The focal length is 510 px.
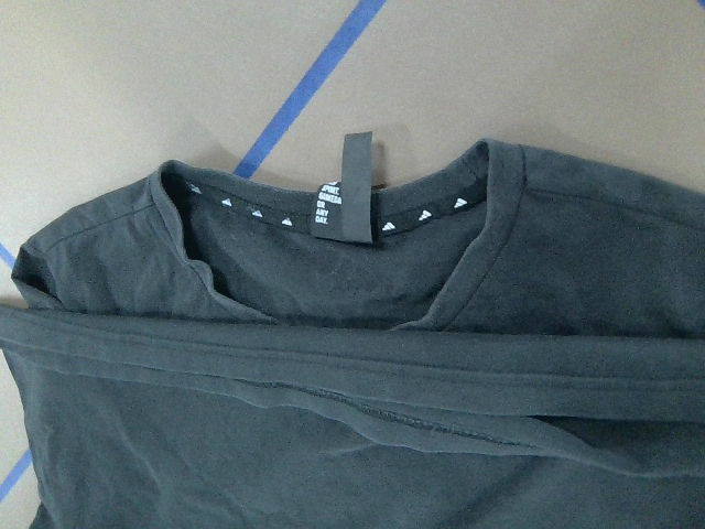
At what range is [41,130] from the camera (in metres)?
0.32

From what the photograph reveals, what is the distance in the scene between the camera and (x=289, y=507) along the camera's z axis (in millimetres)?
308

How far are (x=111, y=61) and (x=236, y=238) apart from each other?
0.407ft

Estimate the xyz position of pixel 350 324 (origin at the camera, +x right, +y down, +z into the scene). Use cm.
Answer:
(-0.2, 3.4, 28.2)

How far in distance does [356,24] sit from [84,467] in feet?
1.14

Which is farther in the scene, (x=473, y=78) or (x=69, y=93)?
(x=69, y=93)

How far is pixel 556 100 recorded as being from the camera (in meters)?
0.23

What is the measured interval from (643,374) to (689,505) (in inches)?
2.81

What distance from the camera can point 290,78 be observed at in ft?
0.86

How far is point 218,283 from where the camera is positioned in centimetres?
30.6

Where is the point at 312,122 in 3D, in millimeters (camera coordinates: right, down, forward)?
(-22, -73, 266)

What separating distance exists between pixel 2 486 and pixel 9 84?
36.1 cm

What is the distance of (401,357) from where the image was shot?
246mm

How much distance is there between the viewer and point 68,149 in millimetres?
320

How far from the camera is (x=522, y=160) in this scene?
227 millimetres

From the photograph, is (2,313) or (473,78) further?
(2,313)

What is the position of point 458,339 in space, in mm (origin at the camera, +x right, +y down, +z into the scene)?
(49, 36, 238)

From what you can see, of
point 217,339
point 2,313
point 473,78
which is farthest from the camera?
point 2,313

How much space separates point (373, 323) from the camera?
27.8 centimetres

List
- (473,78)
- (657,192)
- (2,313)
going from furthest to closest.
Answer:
(2,313), (473,78), (657,192)

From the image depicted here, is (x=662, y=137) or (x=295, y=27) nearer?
(x=662, y=137)

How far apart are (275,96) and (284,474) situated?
0.22 m
